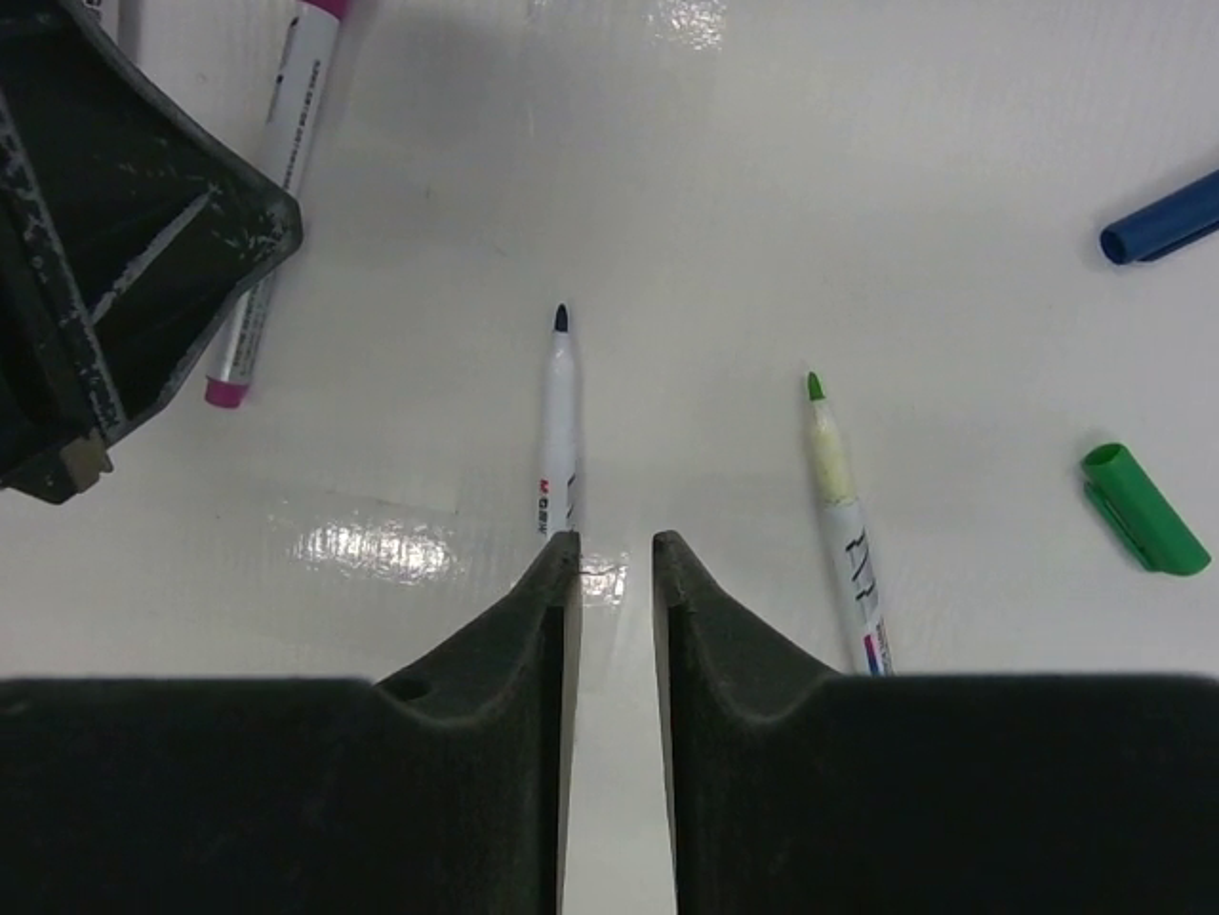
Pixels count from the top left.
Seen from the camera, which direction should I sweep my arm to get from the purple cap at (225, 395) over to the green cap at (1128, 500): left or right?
right
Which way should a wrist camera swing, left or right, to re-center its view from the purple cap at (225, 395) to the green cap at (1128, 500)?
right
